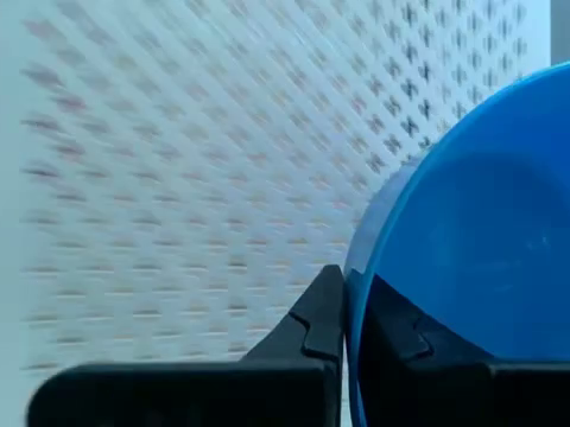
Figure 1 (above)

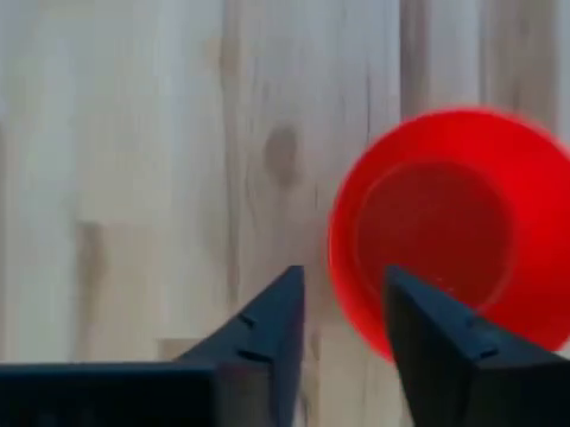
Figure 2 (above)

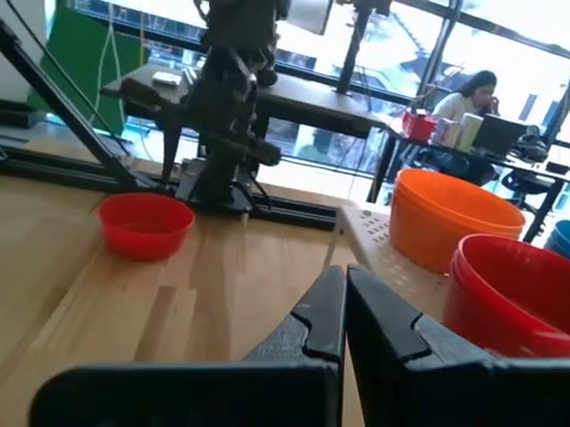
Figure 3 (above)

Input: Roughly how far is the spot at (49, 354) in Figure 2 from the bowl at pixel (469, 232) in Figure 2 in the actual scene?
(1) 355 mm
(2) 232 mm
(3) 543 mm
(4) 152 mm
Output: (2) 232 mm
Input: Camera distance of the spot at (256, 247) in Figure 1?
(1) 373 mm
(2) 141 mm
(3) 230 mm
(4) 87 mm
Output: (2) 141 mm
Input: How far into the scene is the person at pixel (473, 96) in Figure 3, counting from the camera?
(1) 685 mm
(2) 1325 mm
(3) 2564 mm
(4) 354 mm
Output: (3) 2564 mm
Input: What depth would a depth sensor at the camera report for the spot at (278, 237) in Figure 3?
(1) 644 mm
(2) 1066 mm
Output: (1) 644 mm
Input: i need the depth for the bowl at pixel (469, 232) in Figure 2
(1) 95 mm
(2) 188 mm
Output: (2) 188 mm
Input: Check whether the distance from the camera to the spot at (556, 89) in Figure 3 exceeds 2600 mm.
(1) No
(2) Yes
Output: (2) Yes
